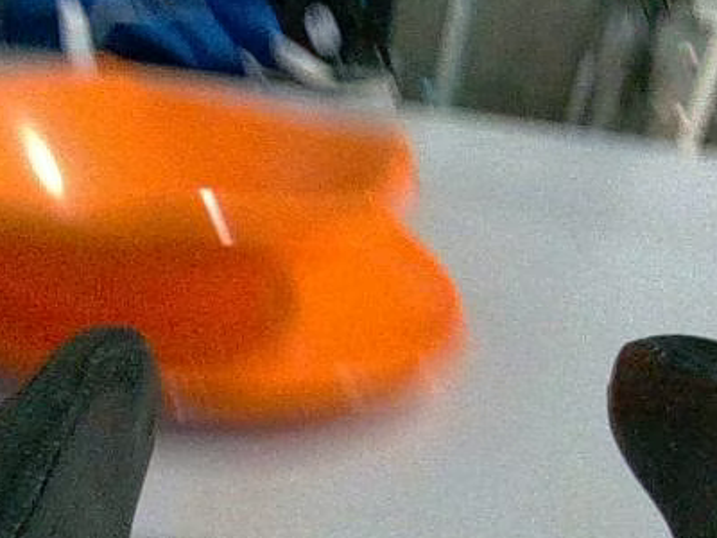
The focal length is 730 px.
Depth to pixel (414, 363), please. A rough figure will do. 0.22 m
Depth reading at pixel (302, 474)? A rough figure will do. 0.19 m
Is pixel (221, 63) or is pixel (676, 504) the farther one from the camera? pixel (221, 63)
